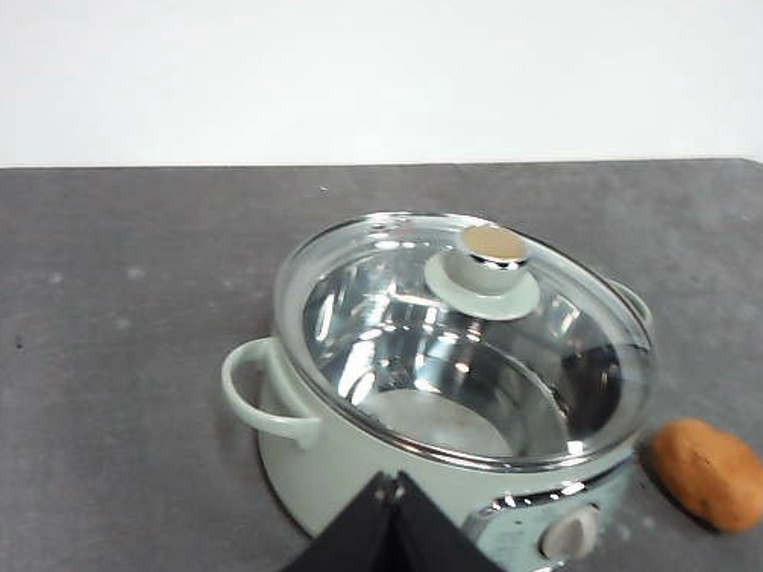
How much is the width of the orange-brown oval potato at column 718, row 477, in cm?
Around 6.4 centimetres, I'd say.
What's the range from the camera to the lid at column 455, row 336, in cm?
It's 52.9 centimetres away.
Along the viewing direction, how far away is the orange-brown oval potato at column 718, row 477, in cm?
I'd say 48.9 centimetres.
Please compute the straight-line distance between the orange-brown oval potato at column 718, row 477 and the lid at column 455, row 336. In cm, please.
About 21.1 centimetres.
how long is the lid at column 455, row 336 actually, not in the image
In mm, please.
232 millimetres end to end.
